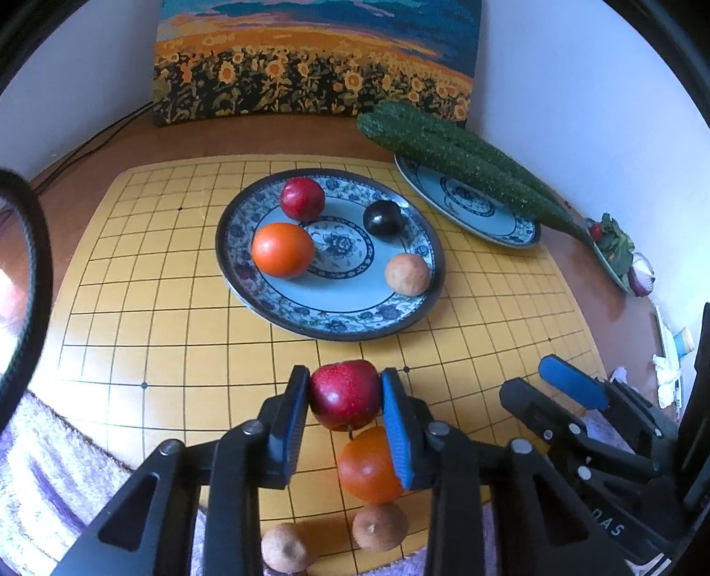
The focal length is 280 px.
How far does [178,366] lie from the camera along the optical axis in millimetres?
117

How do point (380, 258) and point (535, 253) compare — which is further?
point (535, 253)

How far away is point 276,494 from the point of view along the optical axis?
0.096m

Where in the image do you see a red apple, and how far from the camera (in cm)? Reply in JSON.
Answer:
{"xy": [345, 395], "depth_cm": 10.2}

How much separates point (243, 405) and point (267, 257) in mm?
75

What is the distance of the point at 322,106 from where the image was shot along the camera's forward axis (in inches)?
12.88

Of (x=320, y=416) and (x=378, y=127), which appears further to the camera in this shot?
(x=378, y=127)

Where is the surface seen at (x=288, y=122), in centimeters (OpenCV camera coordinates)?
(-8.1, -21.2, 30.4)

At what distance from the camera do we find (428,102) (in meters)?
0.366

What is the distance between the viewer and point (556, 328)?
201 mm

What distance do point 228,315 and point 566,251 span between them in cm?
39.2

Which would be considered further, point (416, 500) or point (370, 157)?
point (370, 157)

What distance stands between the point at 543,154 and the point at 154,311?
621 millimetres

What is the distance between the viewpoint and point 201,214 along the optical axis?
17.8 centimetres

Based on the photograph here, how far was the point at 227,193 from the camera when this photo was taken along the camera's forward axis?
0.197m

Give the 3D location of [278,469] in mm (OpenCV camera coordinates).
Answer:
(-21, 51, 64)

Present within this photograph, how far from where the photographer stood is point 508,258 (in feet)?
0.772

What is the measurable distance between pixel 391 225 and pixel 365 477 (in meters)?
0.148
